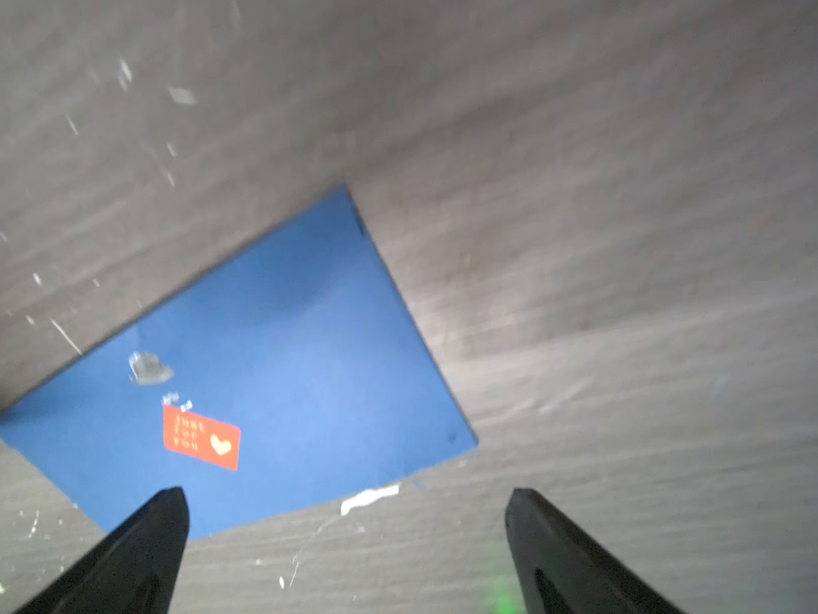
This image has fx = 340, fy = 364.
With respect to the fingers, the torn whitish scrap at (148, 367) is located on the left.
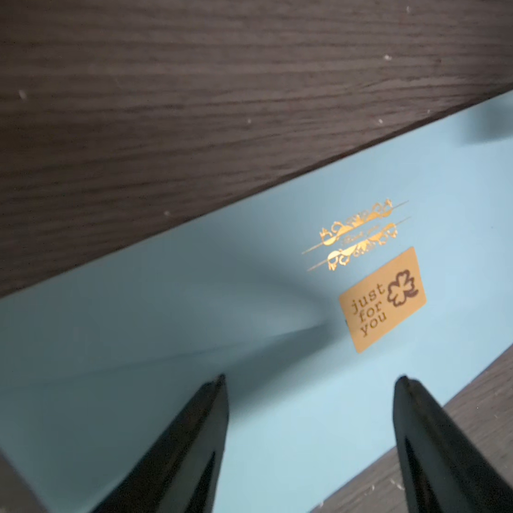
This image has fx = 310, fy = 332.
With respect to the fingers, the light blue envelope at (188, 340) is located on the left.
